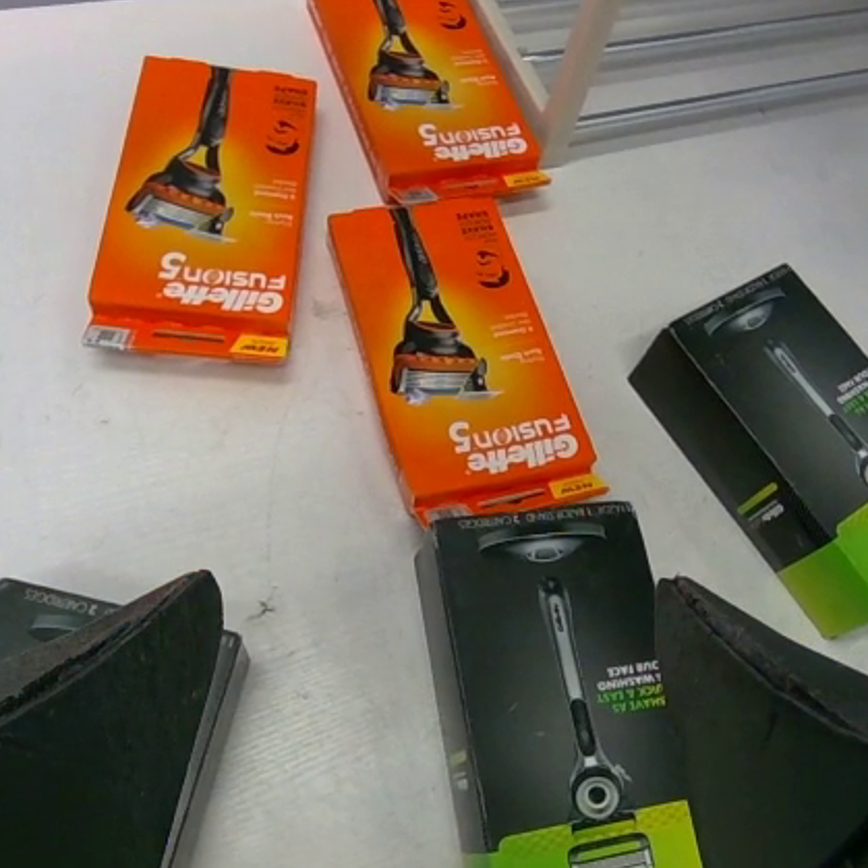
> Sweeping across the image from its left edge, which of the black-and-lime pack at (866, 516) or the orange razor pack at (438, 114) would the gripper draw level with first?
the orange razor pack
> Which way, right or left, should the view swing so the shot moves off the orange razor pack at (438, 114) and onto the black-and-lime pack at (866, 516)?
right
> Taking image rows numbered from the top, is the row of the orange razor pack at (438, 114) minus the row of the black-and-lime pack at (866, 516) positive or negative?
negative
